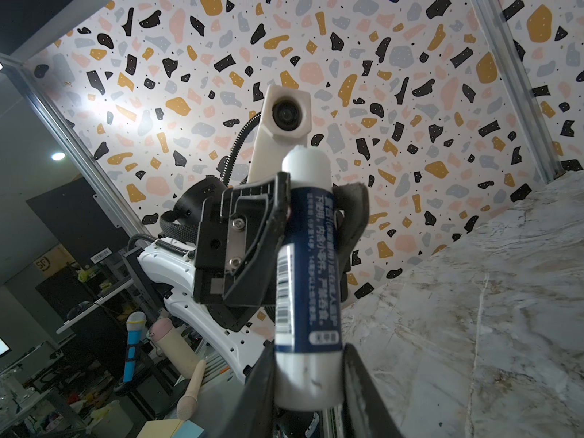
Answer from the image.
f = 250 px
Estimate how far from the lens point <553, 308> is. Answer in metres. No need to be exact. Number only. 0.33
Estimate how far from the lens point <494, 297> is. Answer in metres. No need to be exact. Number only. 0.41
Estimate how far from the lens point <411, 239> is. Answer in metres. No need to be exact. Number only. 0.68
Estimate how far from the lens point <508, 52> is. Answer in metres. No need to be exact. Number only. 0.55
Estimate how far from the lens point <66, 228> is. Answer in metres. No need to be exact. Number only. 0.76
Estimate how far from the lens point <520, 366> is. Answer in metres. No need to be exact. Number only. 0.30
